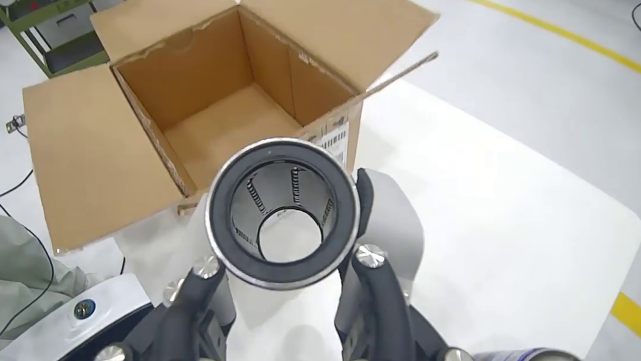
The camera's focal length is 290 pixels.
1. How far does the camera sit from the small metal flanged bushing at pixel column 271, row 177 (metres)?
0.113 m, roughly.
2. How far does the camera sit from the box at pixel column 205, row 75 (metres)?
0.519 m, roughly.
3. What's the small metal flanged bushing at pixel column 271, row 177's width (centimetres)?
I'd estimate 5.0 cm.
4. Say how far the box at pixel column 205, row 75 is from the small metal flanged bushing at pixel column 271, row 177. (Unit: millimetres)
My estimate is 483 mm.
